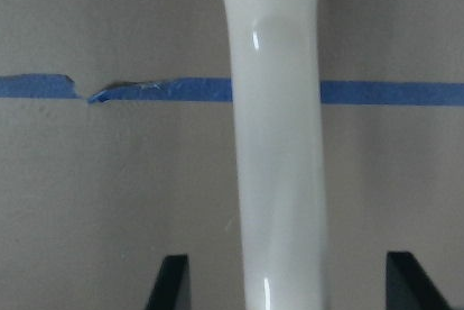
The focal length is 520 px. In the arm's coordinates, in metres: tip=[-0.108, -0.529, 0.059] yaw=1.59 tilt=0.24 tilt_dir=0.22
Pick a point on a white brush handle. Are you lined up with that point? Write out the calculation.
White brush handle: at (275, 46)
Where the gripper would land: (286, 280)
Error right in the picture ≈ -0.003 m
Error up in the picture ≈ 0.075 m
Picture right, in the arm's axes = (cos(yaw), sin(yaw)) = (cos(1.59), sin(1.59)) = (-0.019, 1.000)
Picture up, in the arm's axes = (-sin(yaw), cos(yaw)) = (-1.000, -0.019)
Move = error right × picture right + error up × picture up = -0.003 × (-0.019, 1.000) + 0.075 × (-1.000, -0.019) = (-0.075, -0.004) m
Target = tip + move = (-0.108, -0.529) + (-0.075, -0.004) = (-0.183, -0.533) m
Distance to move = √((-0.075)² + (-0.004)²) = 0.075 m
Lined up (within 0.02 m)? 0.075 ≥ 0.02, so no
